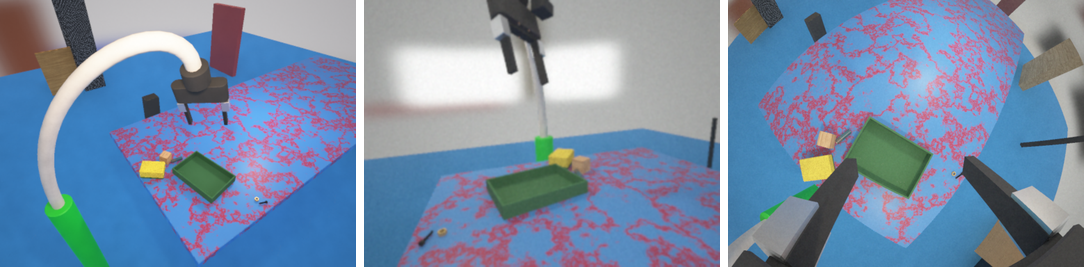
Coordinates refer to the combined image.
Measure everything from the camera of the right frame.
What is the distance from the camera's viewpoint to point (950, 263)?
50.16 inches

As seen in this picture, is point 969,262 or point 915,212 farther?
point 969,262

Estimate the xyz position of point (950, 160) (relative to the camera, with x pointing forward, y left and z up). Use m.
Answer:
(0.412, -0.139, -0.084)

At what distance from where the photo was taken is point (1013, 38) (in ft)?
2.093

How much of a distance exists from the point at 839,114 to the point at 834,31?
0.349 m

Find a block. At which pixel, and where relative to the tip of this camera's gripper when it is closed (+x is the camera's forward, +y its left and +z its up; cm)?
(826, 139), offset (18.6, 20.5, 1.6)

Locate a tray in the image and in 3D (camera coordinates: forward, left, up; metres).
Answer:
(889, 158), at (0.373, 0.046, -0.067)

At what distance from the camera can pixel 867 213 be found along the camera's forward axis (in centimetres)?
34.5

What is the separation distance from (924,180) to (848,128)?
10.38 inches

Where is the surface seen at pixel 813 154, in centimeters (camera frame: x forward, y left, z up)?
(33.3, 26.5, -5.9)

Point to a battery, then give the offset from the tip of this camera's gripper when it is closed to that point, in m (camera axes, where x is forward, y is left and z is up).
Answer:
[843,136], offset (0.217, 0.171, 0.024)

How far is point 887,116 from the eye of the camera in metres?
0.389

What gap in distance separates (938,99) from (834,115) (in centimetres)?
31.8

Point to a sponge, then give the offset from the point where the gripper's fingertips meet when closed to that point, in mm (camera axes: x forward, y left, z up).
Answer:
[817,167], offset (171, 231, -55)

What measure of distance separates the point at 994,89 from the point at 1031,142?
1825mm

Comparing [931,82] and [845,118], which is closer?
[845,118]

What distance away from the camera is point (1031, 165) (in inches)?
69.28

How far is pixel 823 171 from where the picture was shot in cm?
30.1

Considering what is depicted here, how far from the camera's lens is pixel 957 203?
1385 millimetres

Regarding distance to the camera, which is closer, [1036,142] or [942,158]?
[942,158]

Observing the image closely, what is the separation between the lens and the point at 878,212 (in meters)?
0.351
